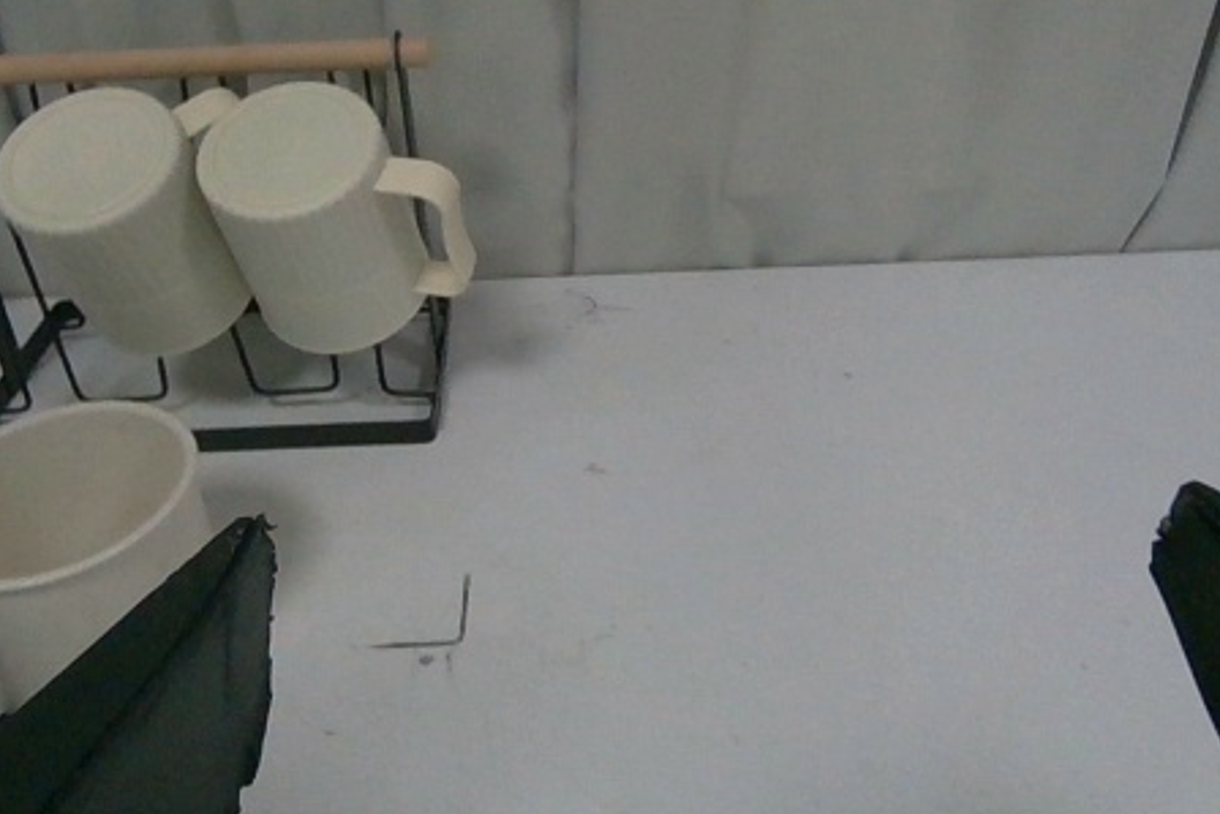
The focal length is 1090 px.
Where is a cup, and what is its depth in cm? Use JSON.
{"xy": [96, 172], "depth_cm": 42.2}
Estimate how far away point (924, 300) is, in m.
0.616
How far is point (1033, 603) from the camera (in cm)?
42.7
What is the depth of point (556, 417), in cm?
53.3
